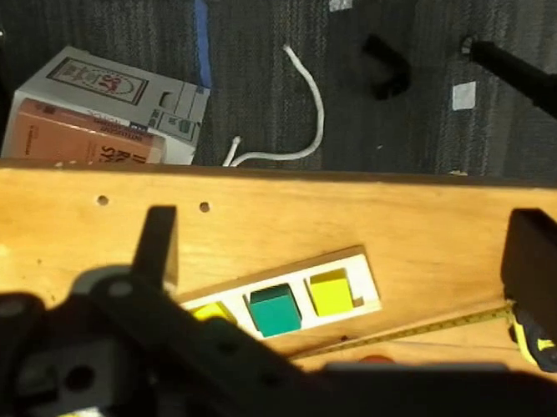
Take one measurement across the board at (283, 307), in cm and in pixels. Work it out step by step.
True size ≈ 5.2 cm
Edge pixels: (273, 271), (290, 333)
Size in the image = sqrt((290 - 273)^2 + (333 - 271)^2) = 64 px
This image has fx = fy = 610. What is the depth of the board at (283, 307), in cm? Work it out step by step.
Depth = focal length * true size / size in the image = 610 * 5.2 / 64 = 49.6 cm
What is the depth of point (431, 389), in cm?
9.1
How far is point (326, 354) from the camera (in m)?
0.517
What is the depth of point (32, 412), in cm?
10.6
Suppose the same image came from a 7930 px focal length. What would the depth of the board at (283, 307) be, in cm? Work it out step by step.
Depth = focal length * true size / size in the image = 7930 * 5.2 / 64 = 644.3 cm
